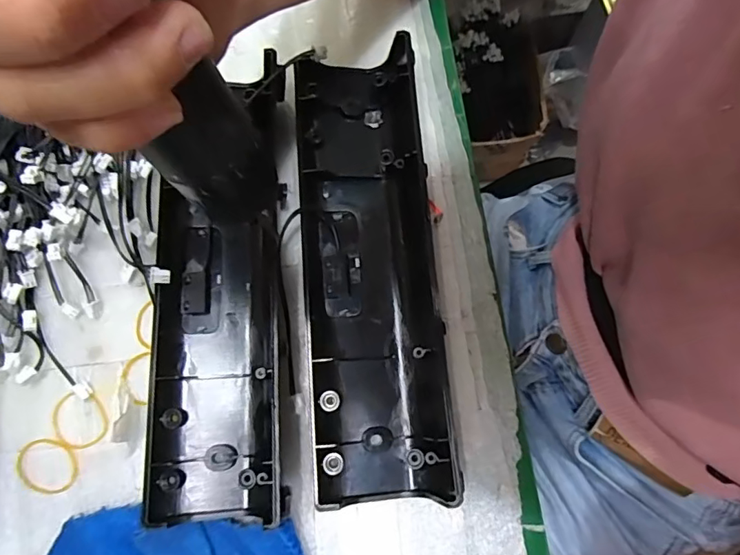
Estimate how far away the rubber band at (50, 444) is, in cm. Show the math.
Edges: (15, 468), (79, 468)
Actual span: about 3.3 cm
Apparent span = 79 - 15 = 64 px
Focal length: about 480 px
Distance from the camera = focal length * actual span / apparent span = 480 * 3.3 / 64 = 24.8 cm
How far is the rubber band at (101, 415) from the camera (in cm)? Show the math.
Edges: (73, 393), (73, 449)
Actual span: about 3.0 cm
Apparent span = 449 - 393 = 56 px
Distance from the camera = focal length * actual span / apparent span = 480 * 3.0 / 56 = 25.7 cm
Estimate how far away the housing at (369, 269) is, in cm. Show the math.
Edges: (402, 32), (428, 499)
Actual span: about 25.9 cm
Apparent span = sqrt((428 - 402)^2 + (499 - 32)^2) = 468 px
Distance from the camera = focal length * actual span / apparent span = 480 * 25.9 / 468 = 26.6 cm
